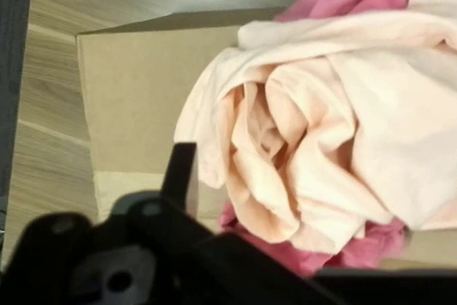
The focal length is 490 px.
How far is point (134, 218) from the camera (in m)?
0.11
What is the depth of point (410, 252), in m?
0.43
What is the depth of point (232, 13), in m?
0.58
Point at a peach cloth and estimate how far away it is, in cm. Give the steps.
Location: (412, 116)
Edges: (349, 15), (402, 222)
Size in the image = √((402 - 349)² + (222 - 15)²) = 214 px
Real size ≈ 15.1 cm
Depth = focal length × real size / size in the image = 490 × 15.1 / 214 = 34.6 cm
